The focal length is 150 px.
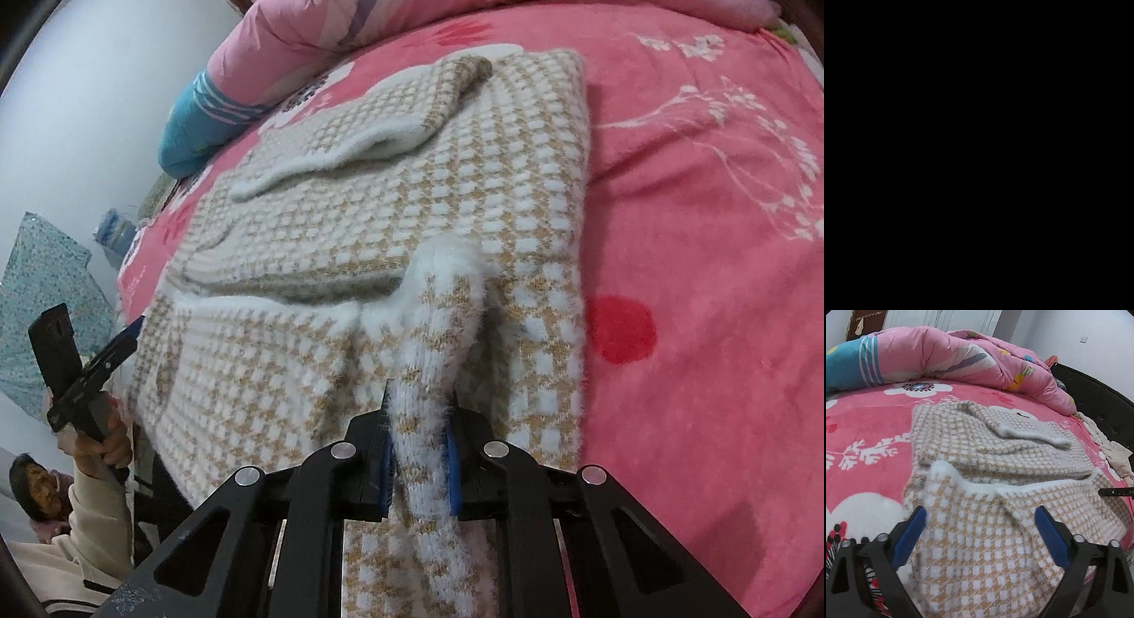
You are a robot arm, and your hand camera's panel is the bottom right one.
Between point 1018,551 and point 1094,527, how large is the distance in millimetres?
149

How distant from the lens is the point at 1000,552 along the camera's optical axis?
12.3 cm

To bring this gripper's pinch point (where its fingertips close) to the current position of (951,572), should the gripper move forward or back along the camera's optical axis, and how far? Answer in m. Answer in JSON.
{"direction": "back", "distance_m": 0.033}

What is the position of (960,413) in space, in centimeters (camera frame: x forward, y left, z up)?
(26.1, 3.6, 9.5)

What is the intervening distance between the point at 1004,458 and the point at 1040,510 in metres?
0.113

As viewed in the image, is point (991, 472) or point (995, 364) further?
point (995, 364)

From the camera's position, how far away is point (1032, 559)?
11.9cm

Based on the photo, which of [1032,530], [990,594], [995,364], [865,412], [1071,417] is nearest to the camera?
[990,594]

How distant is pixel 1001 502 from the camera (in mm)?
157

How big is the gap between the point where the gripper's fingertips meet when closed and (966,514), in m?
0.017

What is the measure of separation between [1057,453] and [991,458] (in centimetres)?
15.7

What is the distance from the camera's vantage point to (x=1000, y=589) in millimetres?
91

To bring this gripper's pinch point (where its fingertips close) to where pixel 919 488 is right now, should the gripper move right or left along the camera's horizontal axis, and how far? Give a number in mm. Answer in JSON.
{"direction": "left", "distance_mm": 61}

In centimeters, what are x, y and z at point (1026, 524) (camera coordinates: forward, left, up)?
(14.7, -5.2, -6.7)

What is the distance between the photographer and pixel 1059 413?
2.520ft

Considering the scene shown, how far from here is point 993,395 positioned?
554 millimetres

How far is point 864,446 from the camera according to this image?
0.179m

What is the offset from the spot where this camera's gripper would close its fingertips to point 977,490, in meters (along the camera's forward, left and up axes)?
(0.031, 0.001, 0.010)

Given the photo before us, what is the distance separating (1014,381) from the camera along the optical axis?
0.645 metres

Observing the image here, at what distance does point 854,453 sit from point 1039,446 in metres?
0.315

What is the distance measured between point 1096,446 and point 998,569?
74.0cm

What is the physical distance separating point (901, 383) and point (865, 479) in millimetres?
517

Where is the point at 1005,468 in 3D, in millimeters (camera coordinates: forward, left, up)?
(186, -32, -5)

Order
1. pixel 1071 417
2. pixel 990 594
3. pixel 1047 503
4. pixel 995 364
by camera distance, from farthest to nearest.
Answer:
1. pixel 1071 417
2. pixel 995 364
3. pixel 1047 503
4. pixel 990 594

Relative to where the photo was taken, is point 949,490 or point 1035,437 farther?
point 1035,437

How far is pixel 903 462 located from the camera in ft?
0.610
